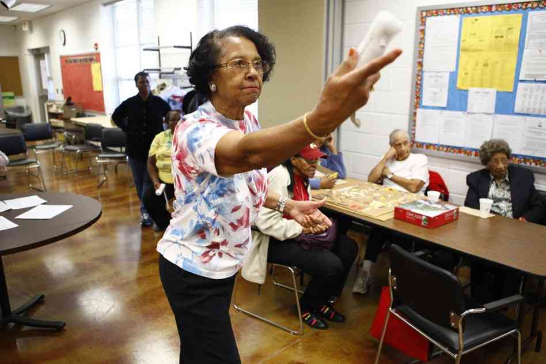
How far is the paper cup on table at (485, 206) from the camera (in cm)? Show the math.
Opposite edges: (486, 198), (486, 217)
Physical span ≈ 11.9 cm
Span in pixels = 217 − 198 = 19 px
Focal length ≈ 410 px
Depth = focal length × physical span ÷ span in pixels = 410 × 11.9 ÷ 19 = 256.8 cm
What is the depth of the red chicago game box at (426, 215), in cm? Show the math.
Opposite edges: (394, 207), (457, 218)
Physical span ≈ 37.0 cm
Span in pixels = √((457 − 394)² + (218 − 207)²) = 64 px
Depth = focal length × physical span ÷ span in pixels = 410 × 37.0 ÷ 64 = 237.0 cm
